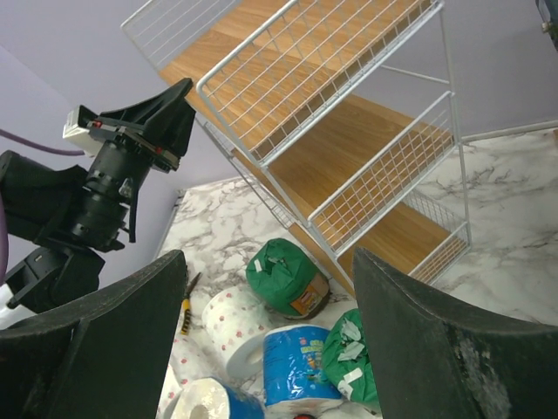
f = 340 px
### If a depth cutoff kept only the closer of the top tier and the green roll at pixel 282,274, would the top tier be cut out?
no

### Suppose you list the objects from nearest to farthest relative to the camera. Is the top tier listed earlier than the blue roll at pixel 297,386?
yes

